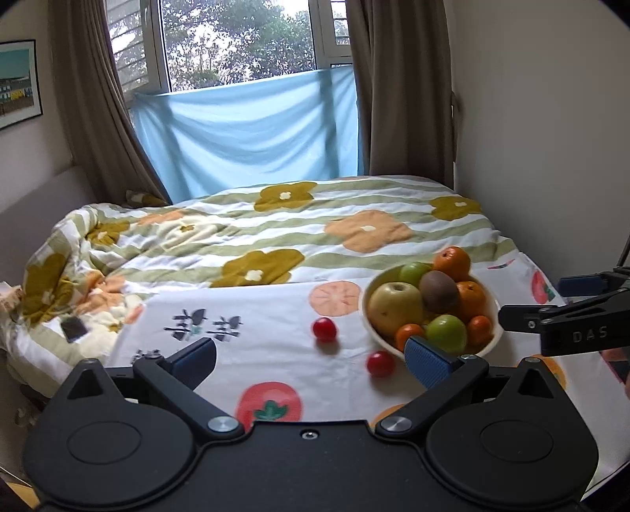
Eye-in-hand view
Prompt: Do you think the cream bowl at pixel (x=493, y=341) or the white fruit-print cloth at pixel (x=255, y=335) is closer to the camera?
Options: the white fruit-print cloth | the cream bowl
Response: the cream bowl

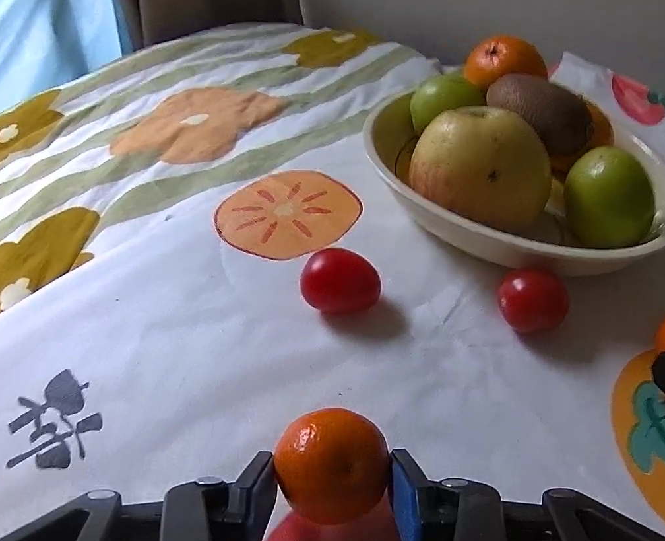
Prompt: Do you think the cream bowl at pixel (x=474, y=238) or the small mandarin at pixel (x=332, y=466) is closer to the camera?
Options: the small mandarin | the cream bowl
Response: the small mandarin

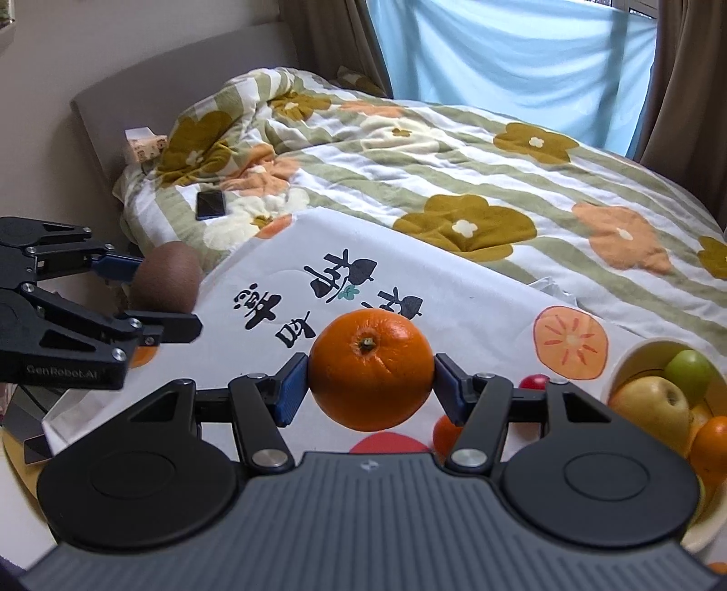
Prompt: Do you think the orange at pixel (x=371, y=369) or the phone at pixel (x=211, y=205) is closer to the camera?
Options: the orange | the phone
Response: the orange

